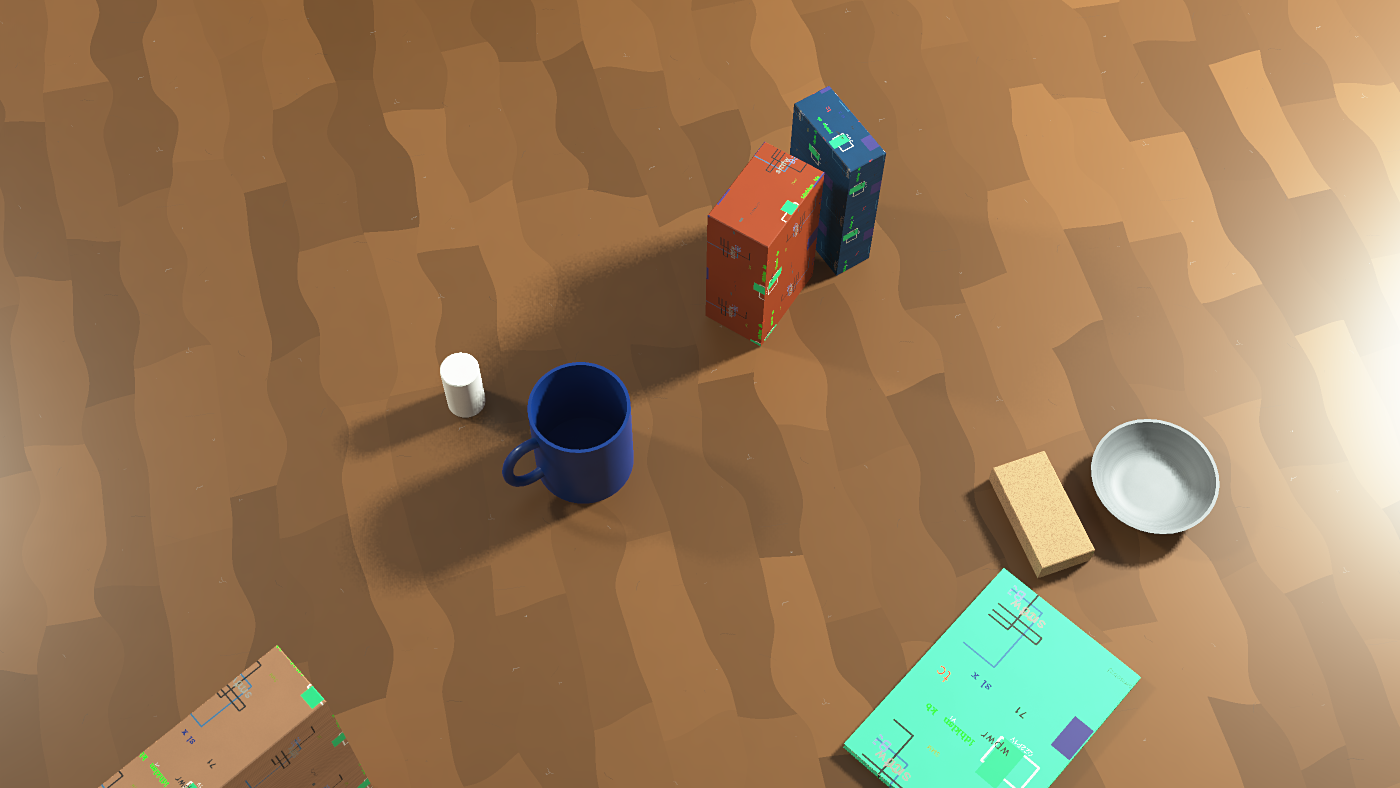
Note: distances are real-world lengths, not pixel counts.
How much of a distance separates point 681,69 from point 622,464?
1.602 ft

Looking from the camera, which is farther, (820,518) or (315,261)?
(315,261)

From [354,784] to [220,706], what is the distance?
7.36 inches

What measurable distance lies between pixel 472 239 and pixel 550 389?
24.3 centimetres

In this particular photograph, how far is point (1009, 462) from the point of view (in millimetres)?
1631

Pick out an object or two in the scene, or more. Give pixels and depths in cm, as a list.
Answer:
- box (1041, 514): 160.5 cm
- bowl (1155, 476): 164.6 cm

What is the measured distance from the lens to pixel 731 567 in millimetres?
1604

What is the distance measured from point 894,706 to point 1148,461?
1.131 feet

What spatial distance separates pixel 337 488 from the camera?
1.639 meters

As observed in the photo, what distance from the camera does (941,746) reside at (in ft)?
4.971

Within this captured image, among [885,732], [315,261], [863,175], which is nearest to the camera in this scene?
[885,732]

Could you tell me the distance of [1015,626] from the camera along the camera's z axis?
61.72 inches

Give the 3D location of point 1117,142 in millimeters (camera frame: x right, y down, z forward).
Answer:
(429, -258, 1833)

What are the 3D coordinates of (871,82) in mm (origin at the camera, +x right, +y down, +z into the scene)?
(179, -326, 1868)

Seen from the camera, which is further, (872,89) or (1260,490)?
(872,89)

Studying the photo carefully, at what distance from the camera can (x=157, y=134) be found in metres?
1.829

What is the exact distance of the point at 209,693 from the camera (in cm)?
154.4

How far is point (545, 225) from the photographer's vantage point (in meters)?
1.779
